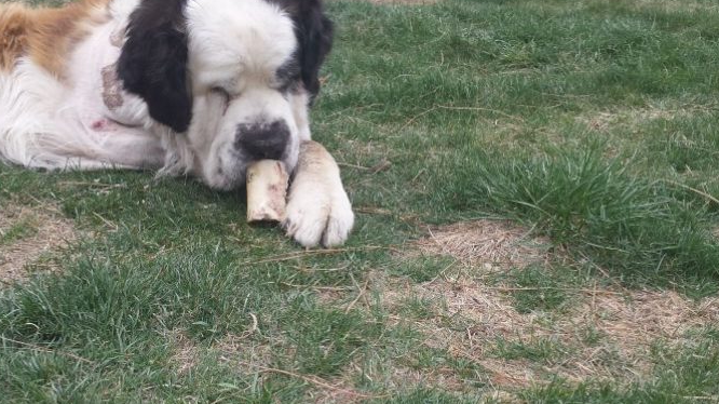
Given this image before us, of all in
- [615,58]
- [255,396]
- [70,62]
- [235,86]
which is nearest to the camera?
[255,396]

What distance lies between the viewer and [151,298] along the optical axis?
8.86ft

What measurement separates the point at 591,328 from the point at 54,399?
1594mm

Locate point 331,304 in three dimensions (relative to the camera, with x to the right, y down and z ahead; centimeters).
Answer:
(-9, 33, 283)

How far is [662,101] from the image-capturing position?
5268 mm

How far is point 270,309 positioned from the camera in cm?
274

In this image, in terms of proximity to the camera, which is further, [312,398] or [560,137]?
[560,137]

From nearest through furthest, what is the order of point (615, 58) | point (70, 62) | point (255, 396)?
point (255, 396)
point (70, 62)
point (615, 58)

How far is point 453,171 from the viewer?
387cm

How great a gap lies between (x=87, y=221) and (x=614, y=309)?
6.42 ft

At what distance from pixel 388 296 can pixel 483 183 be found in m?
0.90

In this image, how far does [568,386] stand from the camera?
95.0 inches

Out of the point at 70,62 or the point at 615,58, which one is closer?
the point at 70,62

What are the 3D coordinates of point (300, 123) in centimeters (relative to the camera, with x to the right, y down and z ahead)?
(-26, -35, 387)

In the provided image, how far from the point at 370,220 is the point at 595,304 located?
95cm

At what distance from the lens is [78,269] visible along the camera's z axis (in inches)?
107

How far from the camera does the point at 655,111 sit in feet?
16.6

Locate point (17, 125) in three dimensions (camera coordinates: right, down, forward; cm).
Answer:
(-159, -35, 401)

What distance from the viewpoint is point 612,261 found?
316 centimetres

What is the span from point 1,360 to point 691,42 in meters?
5.55

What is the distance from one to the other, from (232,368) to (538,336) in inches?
36.9

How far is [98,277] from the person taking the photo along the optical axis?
267 cm

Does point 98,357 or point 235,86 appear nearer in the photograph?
point 98,357
